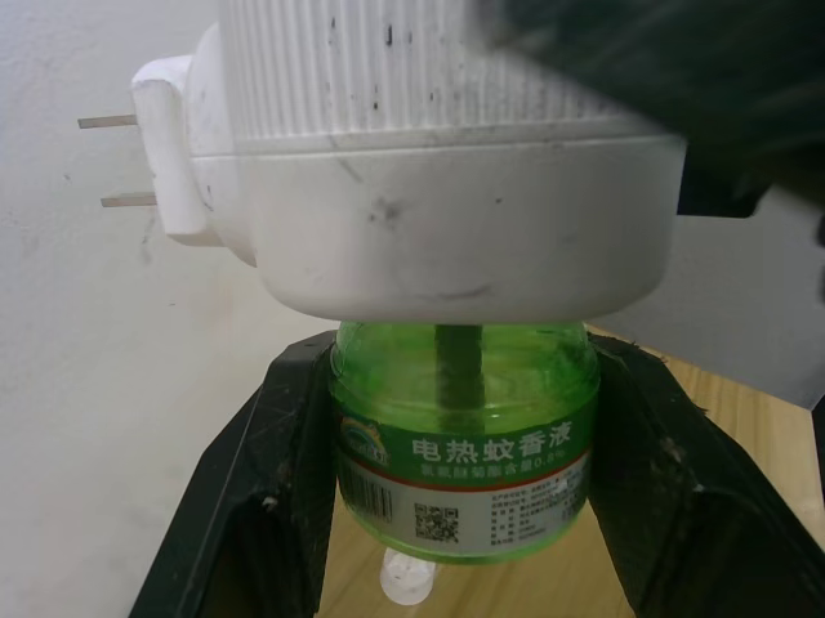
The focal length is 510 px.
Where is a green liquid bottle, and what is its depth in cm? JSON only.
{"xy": [463, 439], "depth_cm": 6.3}
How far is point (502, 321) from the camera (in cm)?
5.4
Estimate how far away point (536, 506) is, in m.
0.07
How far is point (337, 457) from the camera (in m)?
0.08
